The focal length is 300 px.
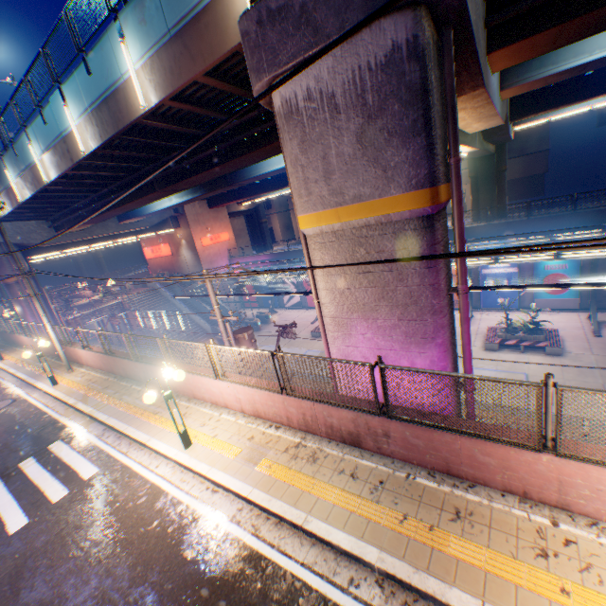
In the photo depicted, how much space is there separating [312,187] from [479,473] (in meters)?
6.45

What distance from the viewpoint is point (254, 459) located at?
23.2ft

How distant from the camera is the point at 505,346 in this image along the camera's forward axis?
2003 centimetres

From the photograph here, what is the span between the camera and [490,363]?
18672mm

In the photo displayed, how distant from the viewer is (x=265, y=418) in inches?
327

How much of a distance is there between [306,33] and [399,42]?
1.81 metres

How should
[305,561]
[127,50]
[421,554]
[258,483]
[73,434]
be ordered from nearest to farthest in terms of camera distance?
1. [421,554]
2. [305,561]
3. [258,483]
4. [127,50]
5. [73,434]

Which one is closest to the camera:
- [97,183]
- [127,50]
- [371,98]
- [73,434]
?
[371,98]

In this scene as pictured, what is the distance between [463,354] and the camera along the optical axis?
718 cm

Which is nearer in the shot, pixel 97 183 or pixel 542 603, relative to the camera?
pixel 542 603

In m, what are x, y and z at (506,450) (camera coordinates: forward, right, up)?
(4.85, 3.25, -2.36)

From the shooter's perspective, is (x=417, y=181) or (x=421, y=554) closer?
(x=421, y=554)

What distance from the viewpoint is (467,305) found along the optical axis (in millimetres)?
6777

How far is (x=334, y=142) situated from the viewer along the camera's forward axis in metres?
6.19

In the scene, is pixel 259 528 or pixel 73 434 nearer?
pixel 259 528

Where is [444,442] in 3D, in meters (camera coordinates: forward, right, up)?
(5.43, 2.54, -2.50)

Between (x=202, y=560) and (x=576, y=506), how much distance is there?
242 inches

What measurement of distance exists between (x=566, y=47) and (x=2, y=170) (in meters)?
28.9

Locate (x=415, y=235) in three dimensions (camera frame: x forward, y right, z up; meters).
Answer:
(6.04, 2.24, 1.35)

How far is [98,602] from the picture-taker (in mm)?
5078

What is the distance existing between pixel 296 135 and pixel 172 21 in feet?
17.7

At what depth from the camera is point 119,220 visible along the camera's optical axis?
30219 mm

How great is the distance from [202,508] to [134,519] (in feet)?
4.96
